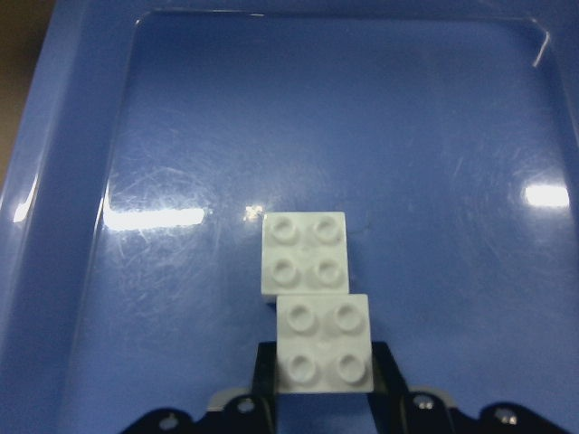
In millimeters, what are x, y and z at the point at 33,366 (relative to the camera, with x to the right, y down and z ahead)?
(-93, 54, 148)

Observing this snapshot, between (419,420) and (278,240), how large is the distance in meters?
0.076

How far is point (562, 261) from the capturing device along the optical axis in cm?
17.5

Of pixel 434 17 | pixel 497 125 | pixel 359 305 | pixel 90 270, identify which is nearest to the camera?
pixel 359 305

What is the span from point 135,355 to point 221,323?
0.113 ft

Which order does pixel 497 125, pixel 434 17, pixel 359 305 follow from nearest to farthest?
pixel 359 305, pixel 497 125, pixel 434 17

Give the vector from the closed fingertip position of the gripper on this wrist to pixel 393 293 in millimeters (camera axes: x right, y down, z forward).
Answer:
(29, -28, 10)

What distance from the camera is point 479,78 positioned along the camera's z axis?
0.208 metres

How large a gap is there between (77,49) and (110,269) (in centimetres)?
9.7

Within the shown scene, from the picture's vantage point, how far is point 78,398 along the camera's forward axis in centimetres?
15.5

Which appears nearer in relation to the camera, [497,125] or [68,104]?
[68,104]

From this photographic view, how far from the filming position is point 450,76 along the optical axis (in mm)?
209

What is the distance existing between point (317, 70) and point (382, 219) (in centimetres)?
8.4

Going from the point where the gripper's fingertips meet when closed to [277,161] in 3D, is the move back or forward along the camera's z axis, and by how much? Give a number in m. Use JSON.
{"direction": "forward", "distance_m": 0.032}

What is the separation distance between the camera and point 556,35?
21.4 centimetres

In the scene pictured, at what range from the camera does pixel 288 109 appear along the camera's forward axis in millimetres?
201

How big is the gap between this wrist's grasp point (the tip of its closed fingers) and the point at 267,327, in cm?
2.7

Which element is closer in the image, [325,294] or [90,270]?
[325,294]

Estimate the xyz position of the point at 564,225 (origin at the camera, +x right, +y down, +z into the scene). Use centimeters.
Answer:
(11.7, 0.5, 18.1)

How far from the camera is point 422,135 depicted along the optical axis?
0.197 m

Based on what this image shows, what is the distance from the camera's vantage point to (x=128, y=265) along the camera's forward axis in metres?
0.173

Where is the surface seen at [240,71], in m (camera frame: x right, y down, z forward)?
(-0.027, -0.071, 0.209)

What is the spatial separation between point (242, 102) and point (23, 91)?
10.8cm

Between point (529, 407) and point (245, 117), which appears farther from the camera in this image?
point (245, 117)

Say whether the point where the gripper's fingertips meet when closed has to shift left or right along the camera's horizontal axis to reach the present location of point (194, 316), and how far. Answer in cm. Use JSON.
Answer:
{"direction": "left", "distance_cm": 5.1}

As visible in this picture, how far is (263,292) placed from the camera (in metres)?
0.150

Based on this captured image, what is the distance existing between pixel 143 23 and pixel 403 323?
0.646ft
